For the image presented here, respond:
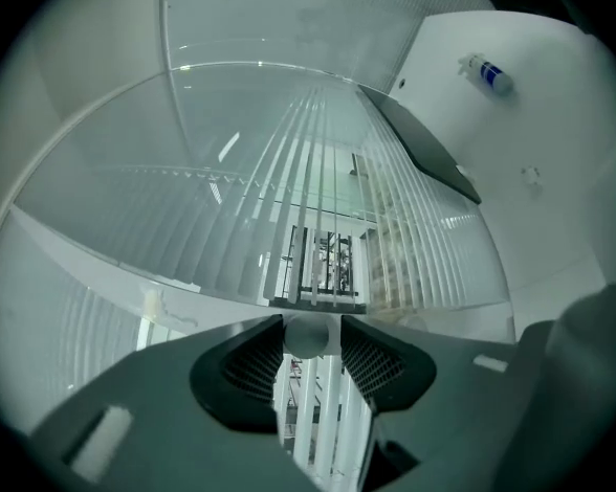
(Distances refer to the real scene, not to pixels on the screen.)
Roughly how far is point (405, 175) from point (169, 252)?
1.177 feet

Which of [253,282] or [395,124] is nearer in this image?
[253,282]

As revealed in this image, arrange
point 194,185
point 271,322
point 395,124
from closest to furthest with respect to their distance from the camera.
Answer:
point 271,322, point 194,185, point 395,124

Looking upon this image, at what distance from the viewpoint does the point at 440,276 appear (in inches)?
6.50

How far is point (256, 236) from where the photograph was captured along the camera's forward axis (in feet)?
0.526

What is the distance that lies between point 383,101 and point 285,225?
684mm

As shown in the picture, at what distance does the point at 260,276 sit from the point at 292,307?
0.041m

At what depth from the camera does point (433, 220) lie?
0.209 meters

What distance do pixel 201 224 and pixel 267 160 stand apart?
134mm

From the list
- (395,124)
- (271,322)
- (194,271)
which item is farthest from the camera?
(395,124)

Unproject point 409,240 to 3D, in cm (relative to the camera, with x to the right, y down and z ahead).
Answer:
(13.2, -0.7, 18.6)

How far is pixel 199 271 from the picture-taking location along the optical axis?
133 mm

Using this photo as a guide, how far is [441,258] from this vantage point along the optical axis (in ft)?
0.593

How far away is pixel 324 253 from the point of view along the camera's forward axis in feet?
0.532

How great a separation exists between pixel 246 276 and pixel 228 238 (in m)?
0.046

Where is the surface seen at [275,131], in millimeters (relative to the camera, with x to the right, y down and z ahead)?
(-64, -217, 256)

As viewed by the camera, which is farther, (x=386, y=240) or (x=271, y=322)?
(x=386, y=240)

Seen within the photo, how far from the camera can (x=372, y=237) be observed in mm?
183

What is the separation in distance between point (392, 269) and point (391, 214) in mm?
83

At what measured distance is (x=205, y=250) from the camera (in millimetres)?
143

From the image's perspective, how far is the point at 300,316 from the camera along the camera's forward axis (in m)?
0.099

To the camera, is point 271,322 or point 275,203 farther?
point 275,203

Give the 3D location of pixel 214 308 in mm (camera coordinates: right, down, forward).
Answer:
(-67, 45, 101)
